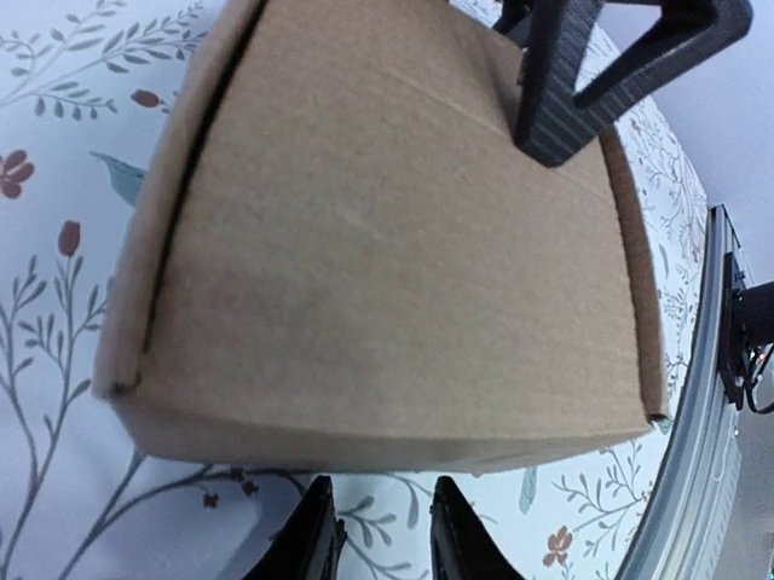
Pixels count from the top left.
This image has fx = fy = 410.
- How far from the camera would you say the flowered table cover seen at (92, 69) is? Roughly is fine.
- Roughly 10 centimeters from the viewpoint.
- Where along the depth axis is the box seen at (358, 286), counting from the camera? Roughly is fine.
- Looks like 5 centimeters.
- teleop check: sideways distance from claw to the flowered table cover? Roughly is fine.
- That's 9 centimeters to the left.
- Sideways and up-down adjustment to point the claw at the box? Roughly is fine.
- Needs 0 centimeters to the left and 7 centimeters up to point at the box.
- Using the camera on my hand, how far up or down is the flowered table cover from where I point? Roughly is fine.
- The flowered table cover is 11 centimeters up.
